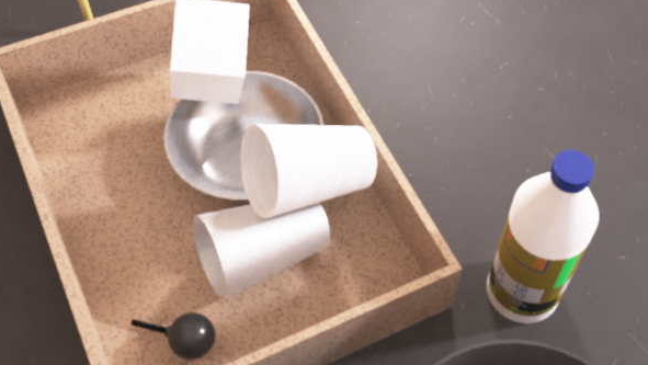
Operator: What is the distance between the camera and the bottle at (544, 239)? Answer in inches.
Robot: 26.4
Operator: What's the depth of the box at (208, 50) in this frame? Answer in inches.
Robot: 31.6
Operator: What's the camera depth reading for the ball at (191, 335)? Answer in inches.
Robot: 29.2
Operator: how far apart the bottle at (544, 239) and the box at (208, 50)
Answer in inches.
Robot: 13.5
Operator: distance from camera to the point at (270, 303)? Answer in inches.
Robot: 31.5
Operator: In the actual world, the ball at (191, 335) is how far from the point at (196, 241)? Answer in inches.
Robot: 3.9
